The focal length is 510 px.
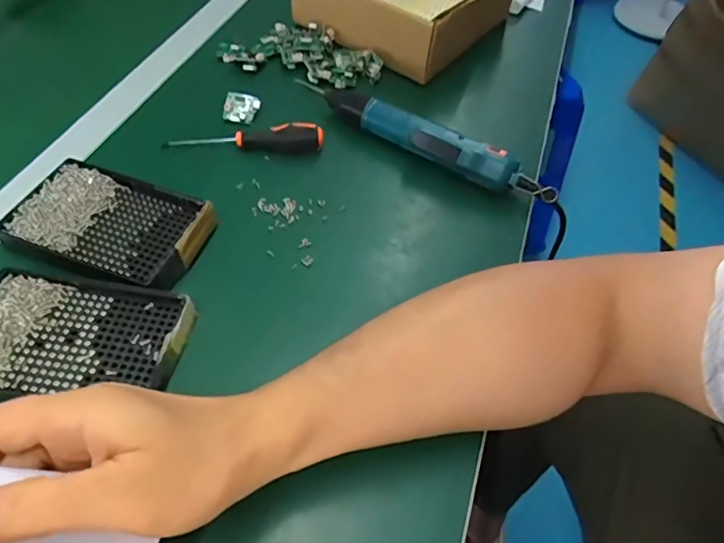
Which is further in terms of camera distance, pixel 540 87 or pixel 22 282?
pixel 540 87

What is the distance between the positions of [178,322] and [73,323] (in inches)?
2.88

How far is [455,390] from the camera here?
290 mm

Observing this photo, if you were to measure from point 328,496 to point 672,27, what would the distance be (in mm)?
2282

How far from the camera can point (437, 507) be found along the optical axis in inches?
12.28

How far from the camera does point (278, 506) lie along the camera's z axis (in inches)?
11.91

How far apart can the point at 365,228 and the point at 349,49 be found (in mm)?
262

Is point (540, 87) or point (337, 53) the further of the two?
point (540, 87)

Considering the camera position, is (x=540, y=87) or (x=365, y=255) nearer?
(x=365, y=255)

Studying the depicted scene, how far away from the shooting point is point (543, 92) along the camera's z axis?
0.744 meters

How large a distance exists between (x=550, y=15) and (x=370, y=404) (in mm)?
659

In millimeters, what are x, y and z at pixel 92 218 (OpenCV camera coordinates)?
(-214, -42, 408)

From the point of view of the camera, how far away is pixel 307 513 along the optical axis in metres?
0.303

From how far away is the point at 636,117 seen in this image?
5.906 feet

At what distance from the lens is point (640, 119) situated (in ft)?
5.835

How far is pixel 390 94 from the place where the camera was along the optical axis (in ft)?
1.905

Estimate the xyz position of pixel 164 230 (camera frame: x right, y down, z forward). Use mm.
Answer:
(-157, -33, 408)

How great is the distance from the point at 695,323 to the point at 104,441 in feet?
1.065

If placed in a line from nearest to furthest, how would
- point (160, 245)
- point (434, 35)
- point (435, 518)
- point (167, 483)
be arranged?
point (167, 483)
point (435, 518)
point (160, 245)
point (434, 35)

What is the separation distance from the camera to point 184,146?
48.1cm

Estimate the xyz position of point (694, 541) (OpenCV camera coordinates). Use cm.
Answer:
(25.5, 20.6, 39.3)

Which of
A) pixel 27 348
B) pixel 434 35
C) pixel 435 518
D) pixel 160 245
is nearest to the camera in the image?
pixel 435 518

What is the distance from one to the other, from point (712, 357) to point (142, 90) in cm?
53.7
